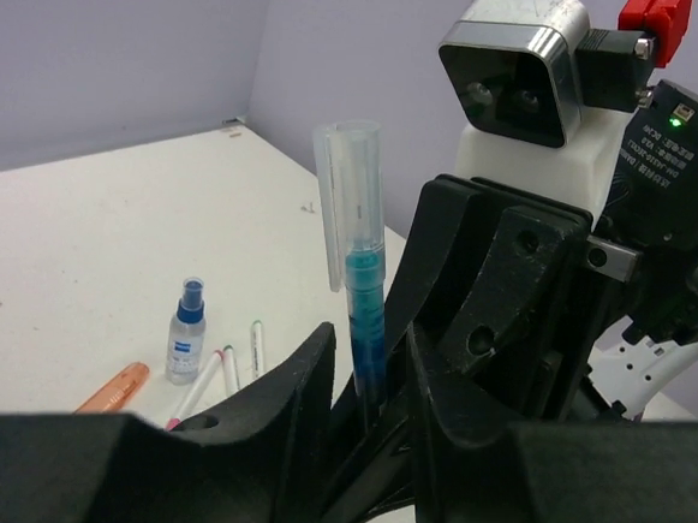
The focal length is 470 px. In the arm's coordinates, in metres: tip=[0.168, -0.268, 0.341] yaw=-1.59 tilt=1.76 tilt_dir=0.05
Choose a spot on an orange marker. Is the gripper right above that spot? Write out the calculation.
Orange marker: pixel (118, 391)
Spot straight below the gripper: below the picture
Error right in the picture ~ -0.148 m
Error up in the picture ~ 0.182 m
Picture right, in the arm's axes = (cos(yaw), sin(yaw)) = (cos(-1.59), sin(-1.59)) = (-0.019, -1.000)
Picture up, in the arm's axes = (-sin(yaw), cos(yaw)) = (1.000, -0.019)
Move = error right * picture right + error up * picture up = -0.148 * (-0.019, -1.000) + 0.182 * (1.000, -0.019) = (0.185, 0.145) m
New position = tip + move = (0.168, -0.268) + (0.185, 0.145) = (0.353, -0.123) m
Distance to move = sqrt(0.185**2 + 0.145**2) = 0.235 m
Lined up (within 0.02 m)? 0.235 >= 0.02, so no
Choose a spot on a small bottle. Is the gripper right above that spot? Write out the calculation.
Small bottle: pixel (188, 322)
Spot straight below the gripper: below the picture
Error right in the picture ~ -0.102 m
Error up in the picture ~ 0.213 m
Picture right, in the arm's axes = (cos(yaw), sin(yaw)) = (cos(-1.59), sin(-1.59)) = (-0.019, -1.000)
Picture up, in the arm's axes = (-sin(yaw), cos(yaw)) = (1.000, -0.019)
Move = error right * picture right + error up * picture up = -0.102 * (-0.019, -1.000) + 0.213 * (1.000, -0.019) = (0.215, 0.098) m
New position = tip + move = (0.168, -0.268) + (0.215, 0.098) = (0.383, -0.170) m
Distance to move = sqrt(0.215**2 + 0.098**2) = 0.236 m
Lined up (within 0.02 m)? 0.236 >= 0.02, so no
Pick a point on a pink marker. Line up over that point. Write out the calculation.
Pink marker: pixel (201, 382)
Spot straight below the gripper: below the picture
Error right in the picture ~ -0.081 m
Error up in the picture ~ 0.216 m
Picture right, in the arm's axes = (cos(yaw), sin(yaw)) = (cos(-1.59), sin(-1.59)) = (-0.019, -1.000)
Picture up, in the arm's axes = (-sin(yaw), cos(yaw)) = (1.000, -0.019)
Move = error right * picture right + error up * picture up = -0.081 * (-0.019, -1.000) + 0.216 * (1.000, -0.019) = (0.218, 0.077) m
New position = tip + move = (0.168, -0.268) + (0.218, 0.077) = (0.386, -0.191) m
Distance to move = sqrt(0.218**2 + 0.077**2) = 0.231 m
Lined up before the move (within 0.02 m)? 0.231 >= 0.02, so no
